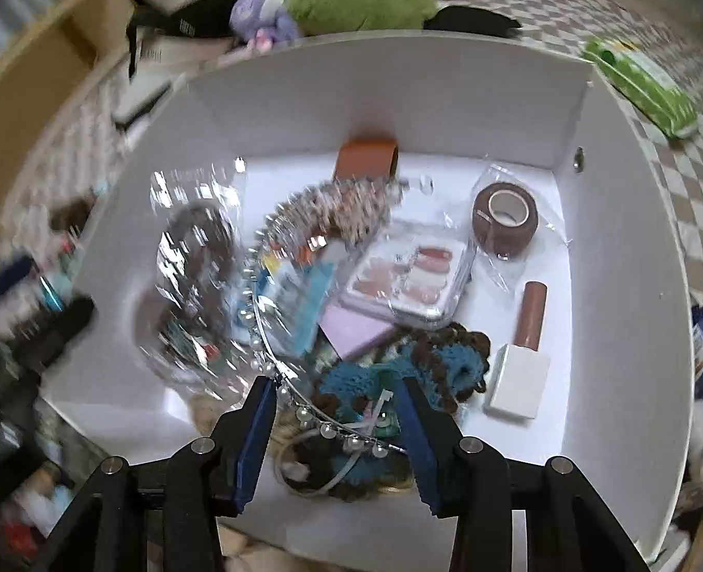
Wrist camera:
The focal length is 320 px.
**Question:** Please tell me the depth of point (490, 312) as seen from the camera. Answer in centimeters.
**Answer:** Around 18.0 cm

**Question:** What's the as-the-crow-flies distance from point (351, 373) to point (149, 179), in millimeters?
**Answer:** Around 176 mm

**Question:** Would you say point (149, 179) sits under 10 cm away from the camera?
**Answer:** No

